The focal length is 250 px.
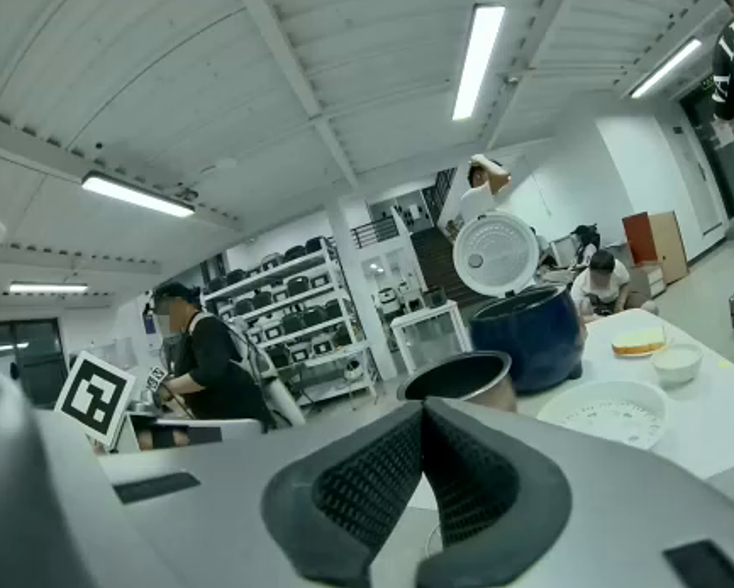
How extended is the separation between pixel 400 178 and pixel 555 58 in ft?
8.073

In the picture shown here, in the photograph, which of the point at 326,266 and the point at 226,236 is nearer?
the point at 326,266

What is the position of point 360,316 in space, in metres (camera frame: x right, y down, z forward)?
(-0.097, 0.302, 3.561)

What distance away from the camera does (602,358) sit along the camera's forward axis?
458 mm

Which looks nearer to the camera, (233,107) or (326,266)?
(233,107)

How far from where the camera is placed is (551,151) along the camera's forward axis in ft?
9.839

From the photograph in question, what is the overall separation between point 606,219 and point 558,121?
5.438 feet

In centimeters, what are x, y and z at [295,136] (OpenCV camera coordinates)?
(-78.0, -156.1, 235.2)

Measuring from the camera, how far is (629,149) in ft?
6.137

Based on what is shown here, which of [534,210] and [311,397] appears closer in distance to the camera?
[311,397]

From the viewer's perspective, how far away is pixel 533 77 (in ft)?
5.925

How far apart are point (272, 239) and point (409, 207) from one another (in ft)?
10.145

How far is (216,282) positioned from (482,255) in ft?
12.523

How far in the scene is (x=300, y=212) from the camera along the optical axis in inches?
145.21

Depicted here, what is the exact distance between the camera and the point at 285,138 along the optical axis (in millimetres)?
2330

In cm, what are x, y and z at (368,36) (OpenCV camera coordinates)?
(-9.5, -183.0, 134.9)

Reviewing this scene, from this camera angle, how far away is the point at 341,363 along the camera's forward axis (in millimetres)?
3398

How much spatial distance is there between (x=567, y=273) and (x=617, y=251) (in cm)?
75.5

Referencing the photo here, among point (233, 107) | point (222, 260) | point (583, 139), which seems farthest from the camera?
point (222, 260)

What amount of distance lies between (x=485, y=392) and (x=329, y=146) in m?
2.709

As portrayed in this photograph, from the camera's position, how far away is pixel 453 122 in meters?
2.653

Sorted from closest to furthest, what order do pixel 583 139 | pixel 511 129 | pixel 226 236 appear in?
pixel 583 139, pixel 511 129, pixel 226 236

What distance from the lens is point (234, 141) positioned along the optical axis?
2.152 meters
